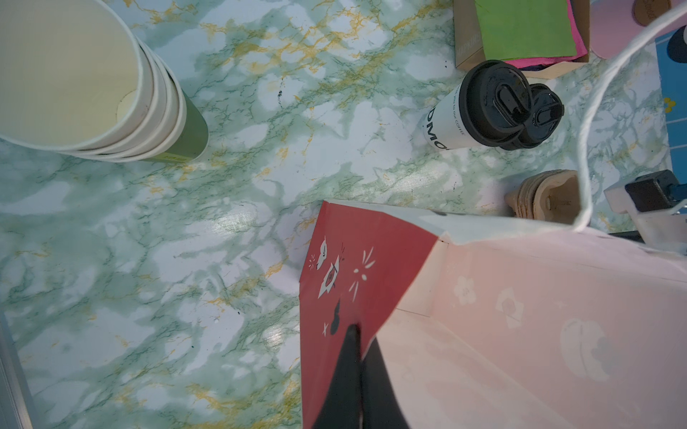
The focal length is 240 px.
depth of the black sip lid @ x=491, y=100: 10.0 in
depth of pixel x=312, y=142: 12.8 in
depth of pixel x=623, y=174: 19.1 in
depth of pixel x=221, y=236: 11.7 in
